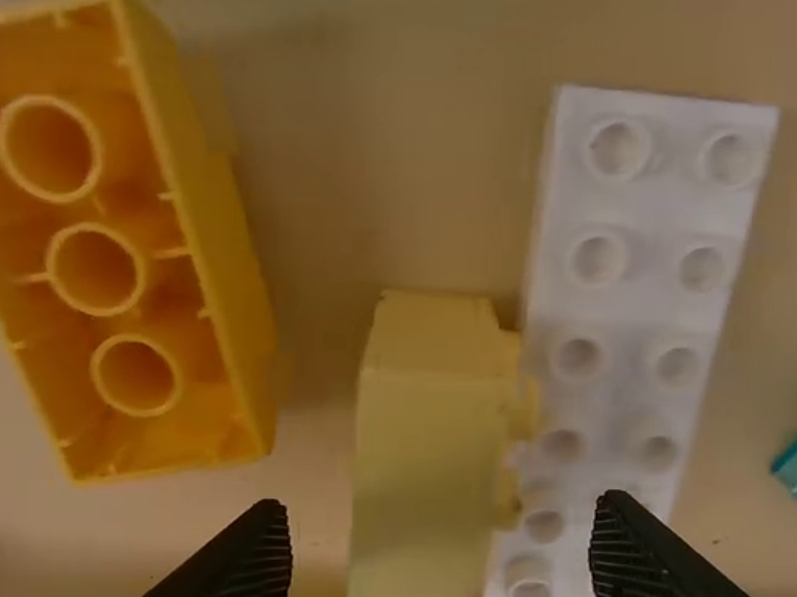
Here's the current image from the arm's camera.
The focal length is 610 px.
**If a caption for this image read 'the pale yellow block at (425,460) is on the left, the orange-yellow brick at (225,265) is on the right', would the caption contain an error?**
yes

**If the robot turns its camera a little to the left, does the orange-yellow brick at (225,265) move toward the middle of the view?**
yes

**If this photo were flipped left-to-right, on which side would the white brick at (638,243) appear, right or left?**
left

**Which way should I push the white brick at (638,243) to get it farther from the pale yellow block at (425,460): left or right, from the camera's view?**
right

